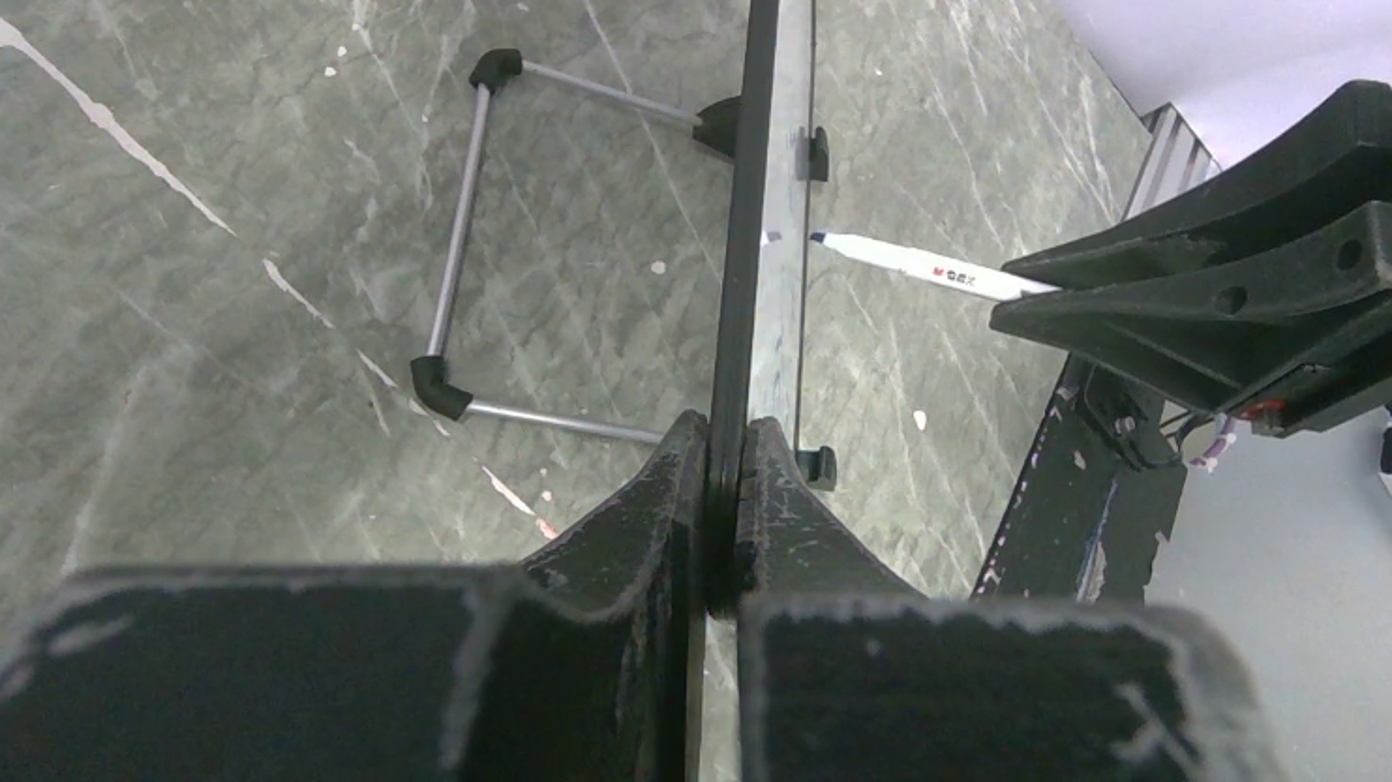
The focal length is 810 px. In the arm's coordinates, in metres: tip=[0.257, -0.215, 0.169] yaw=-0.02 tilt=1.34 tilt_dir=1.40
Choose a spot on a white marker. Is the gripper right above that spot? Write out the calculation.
White marker: pixel (1008, 284)
Where the gripper would land: (479, 546)
Error right in the picture ≈ 0.128 m
Error up in the picture ≈ 0.083 m
Picture right, in the arm's axes = (cos(yaw), sin(yaw)) = (cos(-0.02), sin(-0.02)) = (1.000, -0.020)
Picture up, in the arm's axes = (-sin(yaw), cos(yaw)) = (0.020, 1.000)
Move = error right × picture right + error up × picture up = 0.128 × (1.000, -0.020) + 0.083 × (0.020, 1.000) = (0.130, 0.080) m
Goal = tip + move = (0.257, -0.215) + (0.130, 0.080) = (0.387, -0.135) m
Length of the move = √(0.130² + 0.080²) = 0.153 m
Lined up (within 0.02 m)? 0.153 ≥ 0.02, so no
